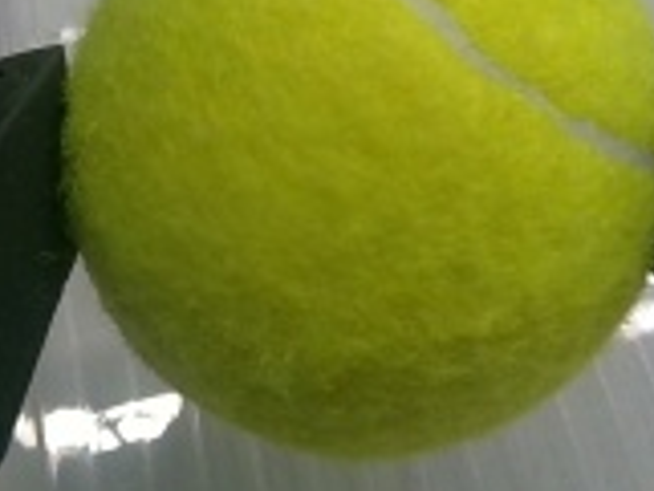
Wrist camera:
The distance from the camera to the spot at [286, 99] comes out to 8.1 centimetres.
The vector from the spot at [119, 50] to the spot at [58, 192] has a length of 1.9 centimetres.
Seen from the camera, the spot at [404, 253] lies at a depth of 8.3 centimetres.
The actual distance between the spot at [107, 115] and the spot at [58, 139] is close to 1.0 centimetres.
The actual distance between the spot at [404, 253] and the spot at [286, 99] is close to 1.8 centimetres.
